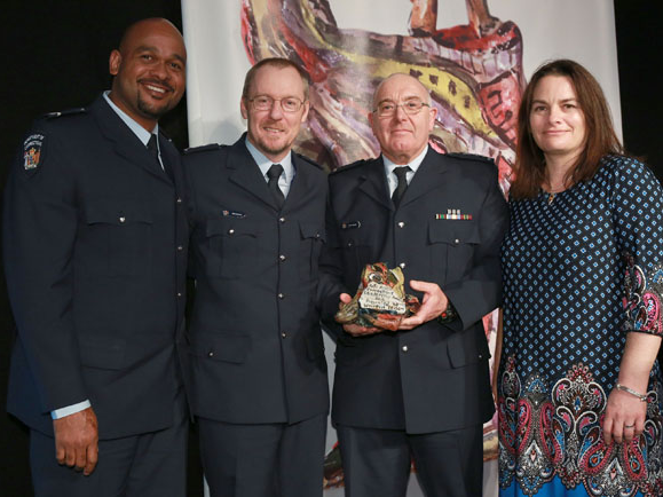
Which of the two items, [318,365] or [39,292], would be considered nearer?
[39,292]

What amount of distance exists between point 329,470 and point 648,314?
64.4 inches

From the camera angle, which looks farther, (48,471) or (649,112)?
(649,112)

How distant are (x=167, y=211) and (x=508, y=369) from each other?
1.13 m

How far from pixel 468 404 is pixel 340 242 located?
0.68 metres

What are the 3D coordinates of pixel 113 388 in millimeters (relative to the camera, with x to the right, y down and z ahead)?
(-602, 388, 1747)

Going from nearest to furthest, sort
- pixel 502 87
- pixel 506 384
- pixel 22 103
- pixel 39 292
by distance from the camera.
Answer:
1. pixel 39 292
2. pixel 506 384
3. pixel 22 103
4. pixel 502 87

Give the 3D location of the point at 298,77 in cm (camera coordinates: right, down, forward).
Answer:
(-11, -59, 216)

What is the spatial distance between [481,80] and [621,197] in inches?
61.0

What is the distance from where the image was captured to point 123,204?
1.78m

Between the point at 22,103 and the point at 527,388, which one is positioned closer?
the point at 527,388

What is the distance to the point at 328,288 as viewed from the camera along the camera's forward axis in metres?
2.09

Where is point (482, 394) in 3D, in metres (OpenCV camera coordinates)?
(0.49, 0.47, 2.03)

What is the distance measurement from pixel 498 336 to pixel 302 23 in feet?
5.08

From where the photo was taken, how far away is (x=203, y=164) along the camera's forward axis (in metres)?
2.11

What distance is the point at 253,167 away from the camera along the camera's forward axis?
209 cm

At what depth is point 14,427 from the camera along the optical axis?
225cm

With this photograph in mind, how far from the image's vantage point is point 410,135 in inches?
82.9

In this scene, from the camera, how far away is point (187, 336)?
2.05 m

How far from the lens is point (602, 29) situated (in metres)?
3.33

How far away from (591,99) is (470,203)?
49 cm

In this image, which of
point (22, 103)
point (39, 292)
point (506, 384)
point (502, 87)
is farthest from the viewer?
point (502, 87)

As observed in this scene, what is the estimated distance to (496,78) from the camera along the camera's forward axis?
10.3 feet
